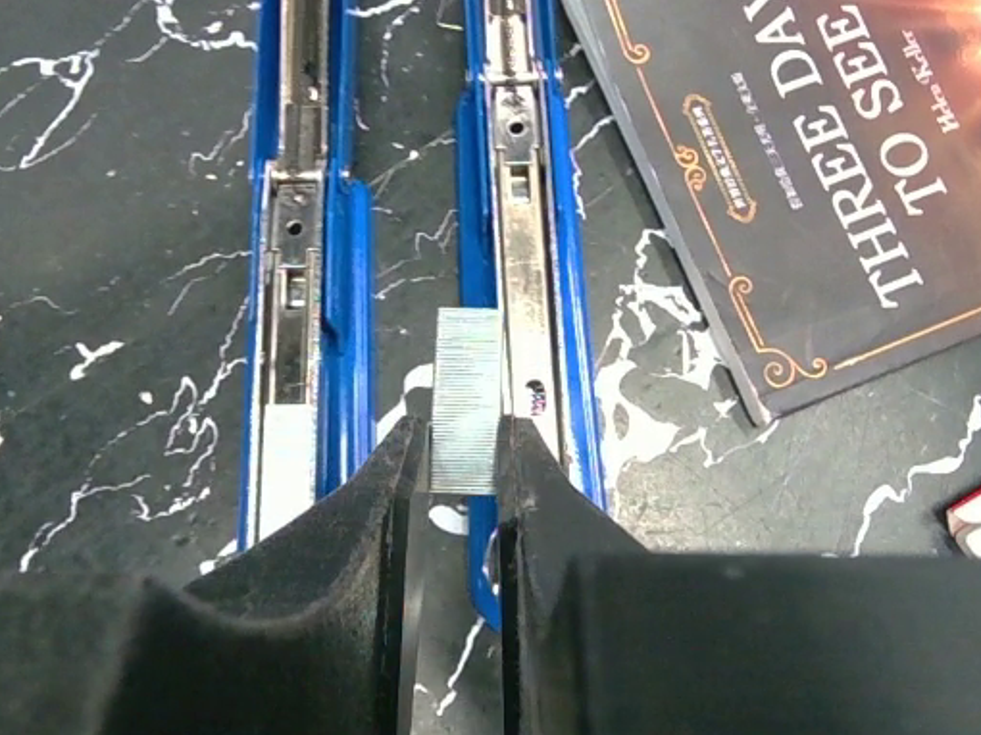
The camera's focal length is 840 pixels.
1. What is the depth value of the staples?
(A) 14.9 cm
(B) 53.4 cm
(C) 7.8 cm
(D) 28.2 cm
A
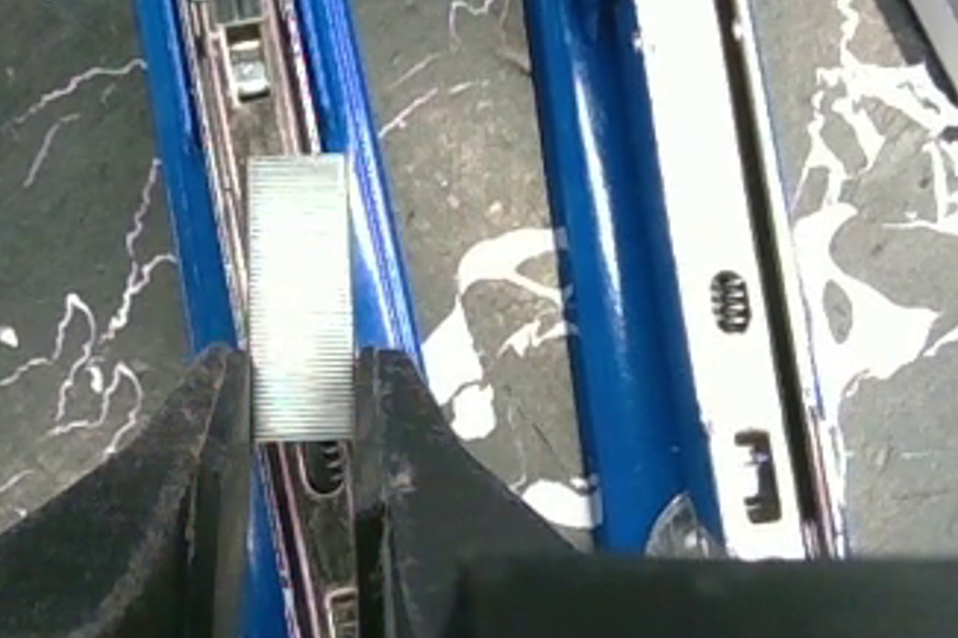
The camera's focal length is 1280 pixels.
2. What is the depth value of the short silvery staple strip?
(A) 7.5 cm
(B) 15.3 cm
B
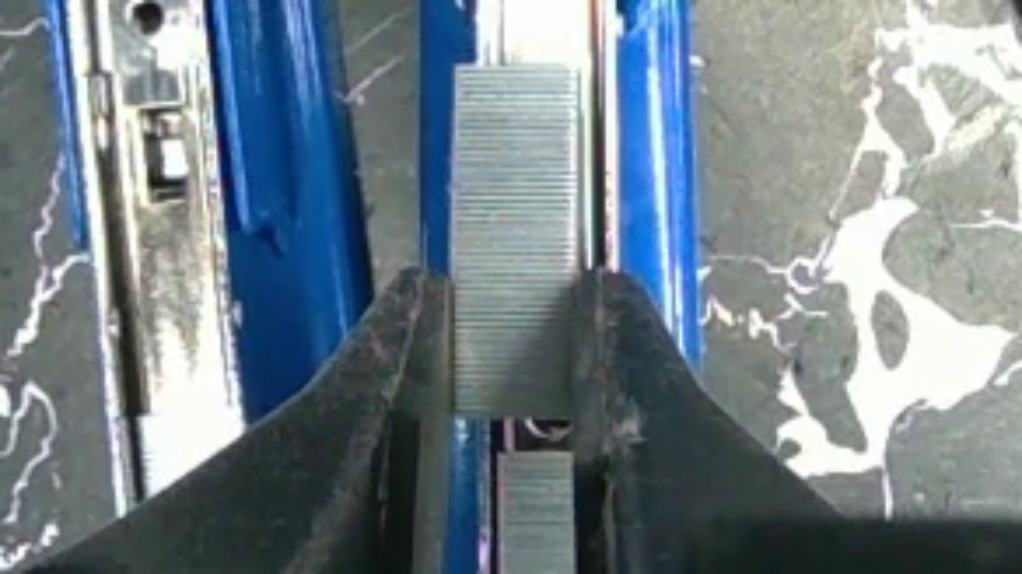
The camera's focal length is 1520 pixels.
3. What is the depth value of the blue stapler?
(A) 34.0 cm
(B) 18.2 cm
B
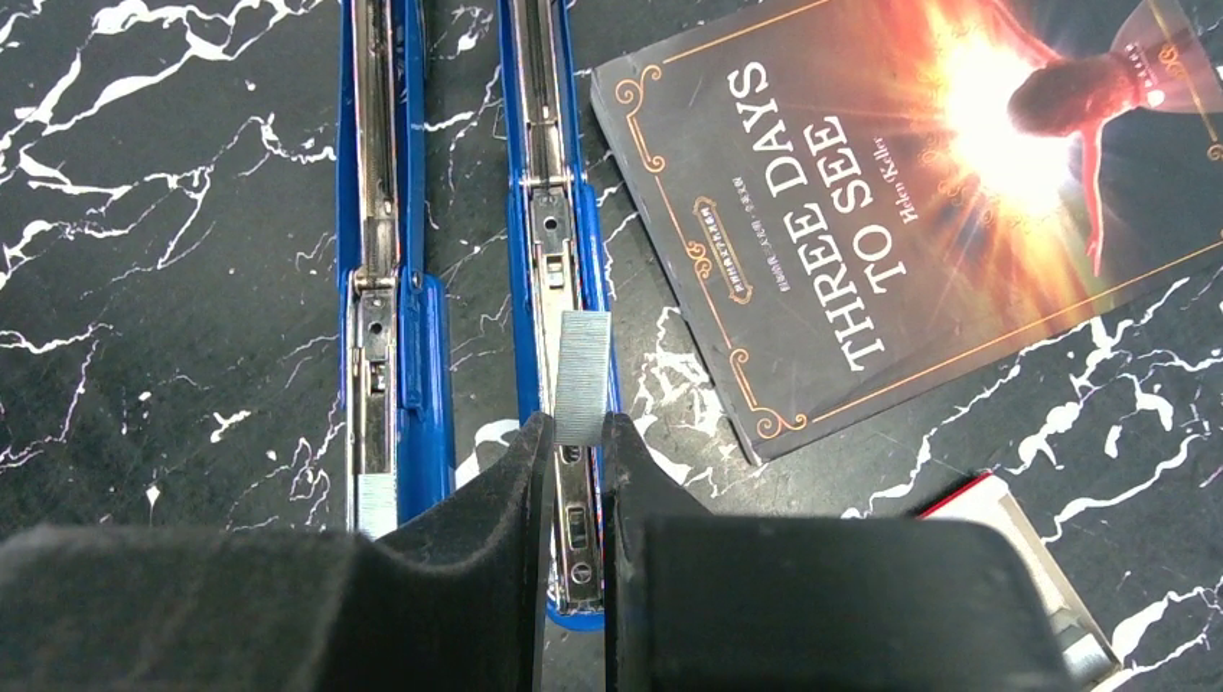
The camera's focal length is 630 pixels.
4. What is the depth value of the staples?
(A) 14.9 cm
(B) 110.9 cm
(C) 29.1 cm
(D) 56.8 cm
A
